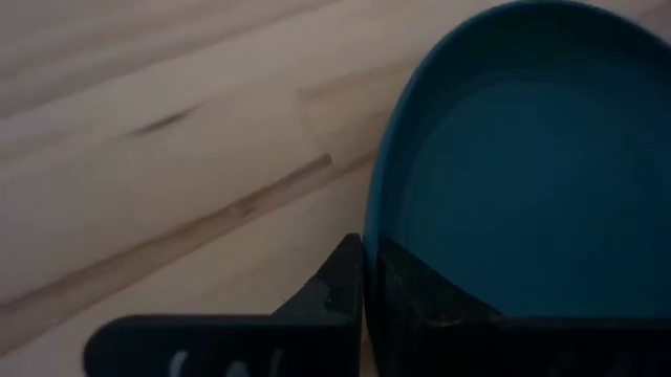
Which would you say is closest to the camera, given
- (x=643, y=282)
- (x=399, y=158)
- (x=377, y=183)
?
(x=377, y=183)

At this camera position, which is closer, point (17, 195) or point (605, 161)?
point (17, 195)

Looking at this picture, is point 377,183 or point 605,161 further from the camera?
point 605,161

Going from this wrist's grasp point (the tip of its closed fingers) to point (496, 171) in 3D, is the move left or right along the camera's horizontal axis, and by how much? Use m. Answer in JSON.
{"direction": "right", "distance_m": 0.056}

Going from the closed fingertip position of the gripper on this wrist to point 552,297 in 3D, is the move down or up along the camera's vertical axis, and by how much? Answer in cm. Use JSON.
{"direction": "down", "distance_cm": 2.4}

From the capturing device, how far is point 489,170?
0.140 meters

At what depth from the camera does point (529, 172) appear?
0.145m

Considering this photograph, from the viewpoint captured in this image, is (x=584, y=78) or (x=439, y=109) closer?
(x=439, y=109)

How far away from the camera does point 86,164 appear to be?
11.3 centimetres

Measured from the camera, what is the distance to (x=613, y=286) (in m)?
0.145

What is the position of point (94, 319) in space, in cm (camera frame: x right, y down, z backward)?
(-7.7, 4.0, -10.6)

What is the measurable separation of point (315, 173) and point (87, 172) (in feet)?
0.254

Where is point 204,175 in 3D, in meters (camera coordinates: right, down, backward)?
(-0.048, -0.006, -0.121)

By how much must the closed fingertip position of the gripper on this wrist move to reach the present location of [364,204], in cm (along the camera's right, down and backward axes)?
(0.0, -1.4, -2.4)

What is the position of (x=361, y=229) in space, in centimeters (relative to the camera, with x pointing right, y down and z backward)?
(0.9, 1.5, -13.1)

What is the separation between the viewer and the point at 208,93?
0.417ft

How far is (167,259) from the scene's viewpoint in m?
0.114

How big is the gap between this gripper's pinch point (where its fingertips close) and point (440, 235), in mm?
35

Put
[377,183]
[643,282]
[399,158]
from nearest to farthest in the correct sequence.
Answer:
[377,183] → [399,158] → [643,282]

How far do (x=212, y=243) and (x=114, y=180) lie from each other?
0.127 ft

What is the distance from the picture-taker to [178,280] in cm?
11.4

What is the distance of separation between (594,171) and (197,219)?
0.562ft

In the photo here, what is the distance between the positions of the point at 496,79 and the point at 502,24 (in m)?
0.022

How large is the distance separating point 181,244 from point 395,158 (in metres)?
0.080

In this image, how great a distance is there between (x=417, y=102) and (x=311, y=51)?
0.163 feet

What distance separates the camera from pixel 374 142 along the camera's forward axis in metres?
0.140

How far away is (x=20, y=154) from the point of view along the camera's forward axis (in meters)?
0.109
